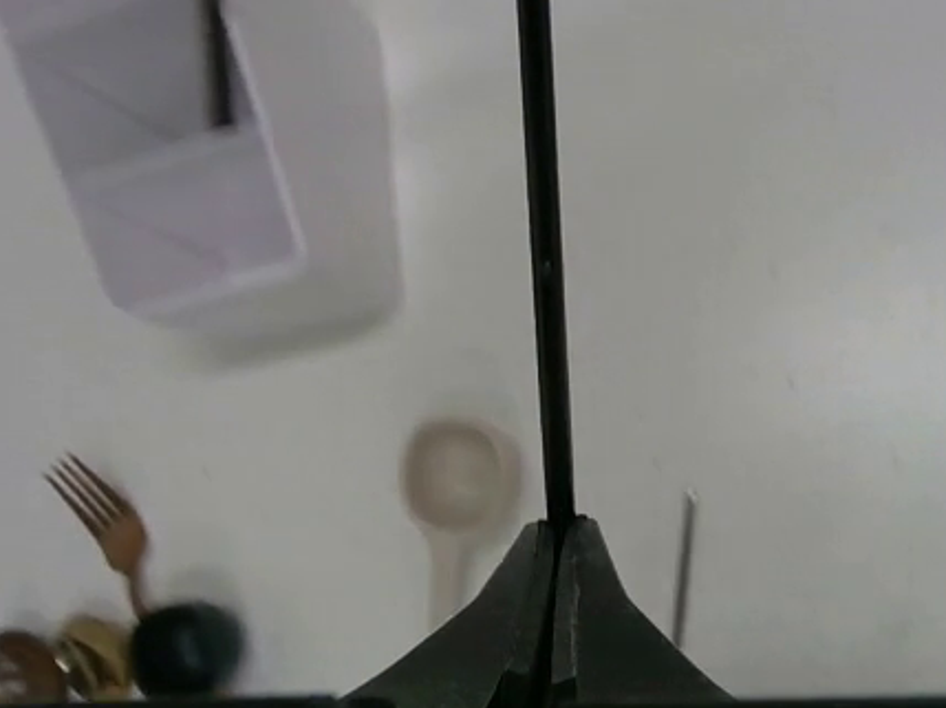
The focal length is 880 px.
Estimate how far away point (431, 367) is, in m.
0.376
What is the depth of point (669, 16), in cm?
36.0
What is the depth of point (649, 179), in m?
0.355
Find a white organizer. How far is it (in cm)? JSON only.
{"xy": [250, 228], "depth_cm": 37.2}
